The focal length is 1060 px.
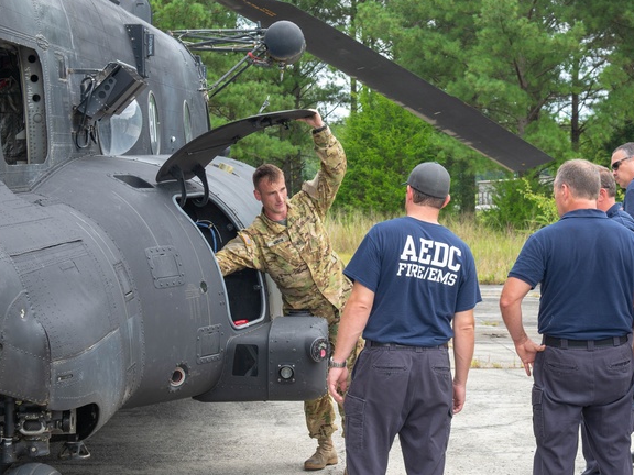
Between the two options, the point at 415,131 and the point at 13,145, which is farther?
the point at 415,131

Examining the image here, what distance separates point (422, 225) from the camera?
4.60 m

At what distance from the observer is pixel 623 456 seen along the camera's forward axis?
4.54m

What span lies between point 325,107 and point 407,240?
2966 cm

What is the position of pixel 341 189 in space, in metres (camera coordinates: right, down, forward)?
(0.68, -1.30, 28.85)

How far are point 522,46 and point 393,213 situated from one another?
17.8ft

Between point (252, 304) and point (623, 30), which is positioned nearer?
point (252, 304)

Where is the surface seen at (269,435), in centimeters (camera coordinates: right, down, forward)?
(-32, 132, 712)

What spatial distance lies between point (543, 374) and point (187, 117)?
3.97m

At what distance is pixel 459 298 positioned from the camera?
184 inches

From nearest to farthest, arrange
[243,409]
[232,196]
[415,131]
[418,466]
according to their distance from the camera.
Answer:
1. [418,466]
2. [232,196]
3. [243,409]
4. [415,131]

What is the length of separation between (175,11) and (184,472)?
65.3ft

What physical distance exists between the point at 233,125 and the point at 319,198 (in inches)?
37.7

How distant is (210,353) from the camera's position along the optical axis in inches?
211

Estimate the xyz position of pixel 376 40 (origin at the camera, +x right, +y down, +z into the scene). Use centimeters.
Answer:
(174, -574, 3061)

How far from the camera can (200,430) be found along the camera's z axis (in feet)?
24.1

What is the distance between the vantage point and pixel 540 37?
26472 mm

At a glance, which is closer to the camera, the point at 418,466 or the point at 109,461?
the point at 418,466

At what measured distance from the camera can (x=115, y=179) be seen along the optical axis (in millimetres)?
5353

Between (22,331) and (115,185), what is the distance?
1.68 metres

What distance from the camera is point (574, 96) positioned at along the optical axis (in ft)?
99.1

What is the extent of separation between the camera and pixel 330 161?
588cm

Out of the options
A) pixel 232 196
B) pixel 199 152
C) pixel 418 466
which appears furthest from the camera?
pixel 232 196
